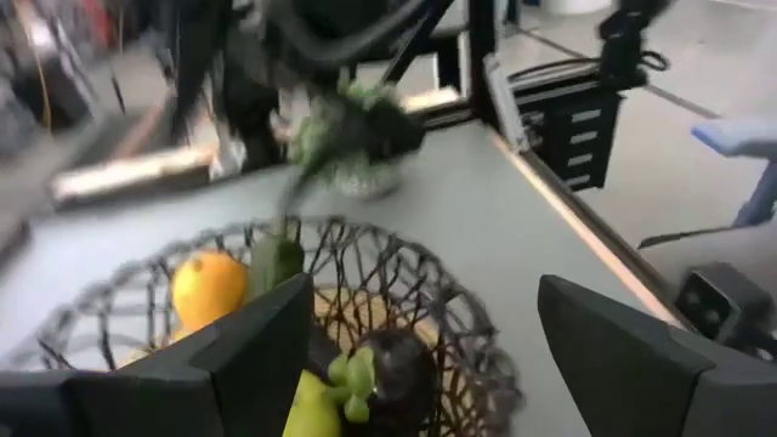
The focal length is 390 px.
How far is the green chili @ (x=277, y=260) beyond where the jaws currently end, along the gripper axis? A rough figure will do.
16 cm
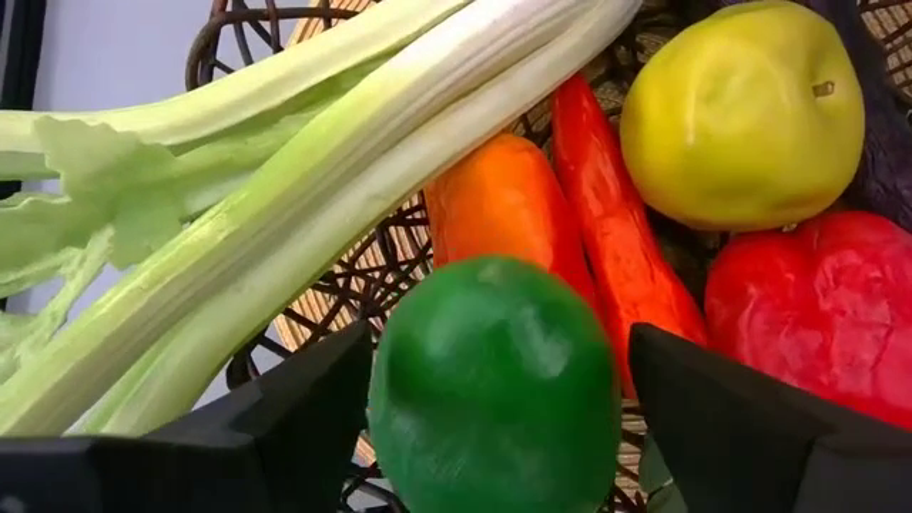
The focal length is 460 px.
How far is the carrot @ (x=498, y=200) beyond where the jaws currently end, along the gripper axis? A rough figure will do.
6 cm
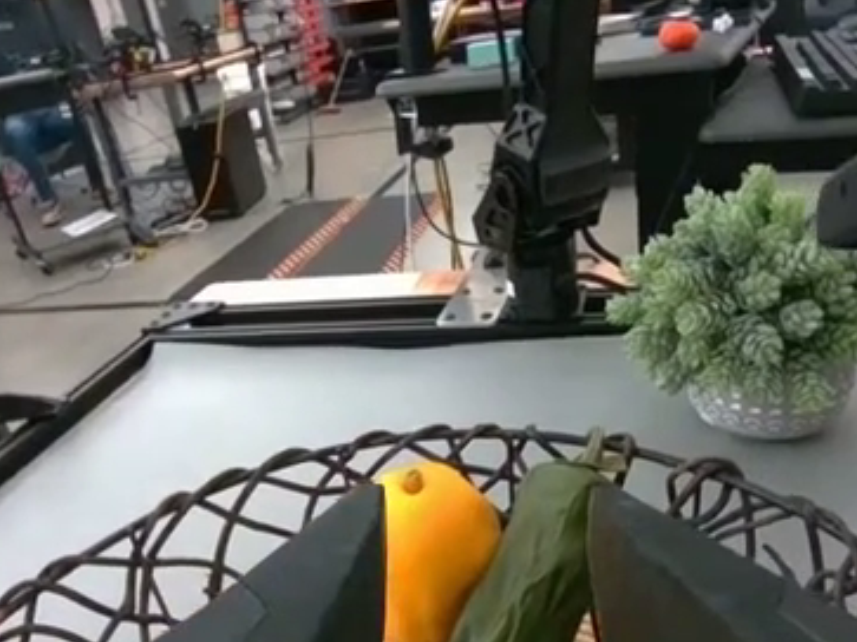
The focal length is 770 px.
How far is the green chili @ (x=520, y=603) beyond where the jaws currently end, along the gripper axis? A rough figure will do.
11 cm
